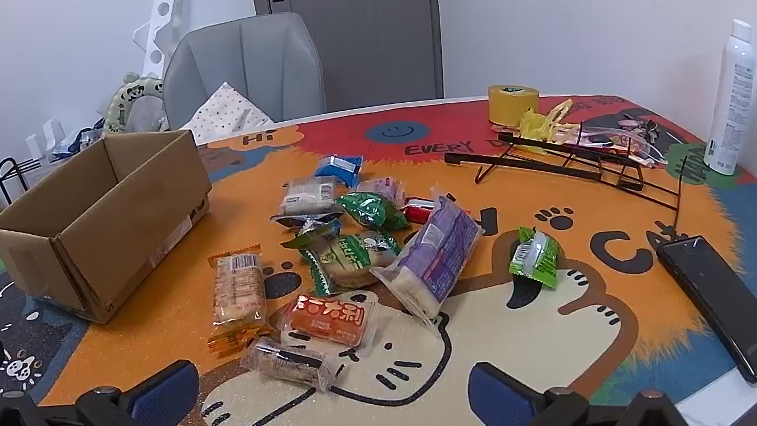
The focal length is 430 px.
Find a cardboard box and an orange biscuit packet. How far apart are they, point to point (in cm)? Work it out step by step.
Cardboard box: at (84, 234), depth: about 31.7 cm
Orange biscuit packet: at (335, 320), depth: about 29.9 cm
Difference across the image: about 21.9 cm
Depth difference = 31.7 - 29.9 = 1.8 cm
Total distance = sqrt(difference across the image^2 + depth difference^2) = sqrt(21.9^2 + 1.8^2) = 22.0 cm
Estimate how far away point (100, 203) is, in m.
0.330
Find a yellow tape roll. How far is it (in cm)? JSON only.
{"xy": [510, 103], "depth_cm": 56.5}
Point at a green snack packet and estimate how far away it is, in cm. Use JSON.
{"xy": [538, 253], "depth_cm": 31.5}
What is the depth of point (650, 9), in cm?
57.0
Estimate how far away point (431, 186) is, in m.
0.472
